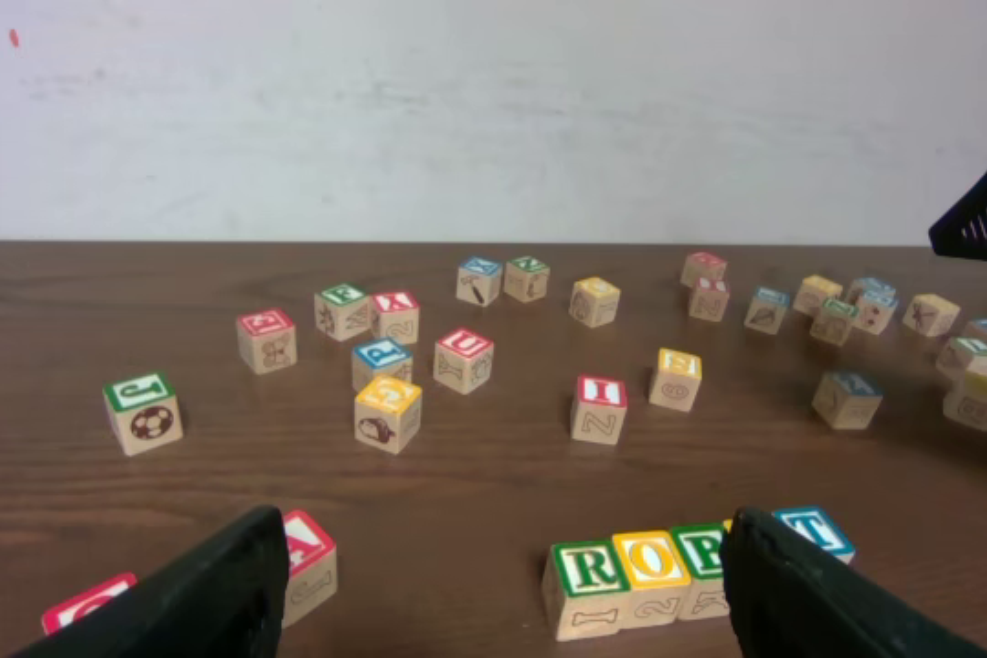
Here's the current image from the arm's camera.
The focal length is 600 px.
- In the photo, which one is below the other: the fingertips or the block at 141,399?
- The fingertips
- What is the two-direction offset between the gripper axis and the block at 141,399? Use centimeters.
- Left by 19.5 centimeters; down by 10.2 centimeters
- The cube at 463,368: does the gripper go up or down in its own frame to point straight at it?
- Down
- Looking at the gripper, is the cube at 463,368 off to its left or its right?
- Left
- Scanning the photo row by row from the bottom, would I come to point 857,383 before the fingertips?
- No
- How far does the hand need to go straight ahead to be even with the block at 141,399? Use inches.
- 7.9 inches
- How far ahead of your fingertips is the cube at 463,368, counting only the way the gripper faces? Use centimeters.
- 27.5 centimeters
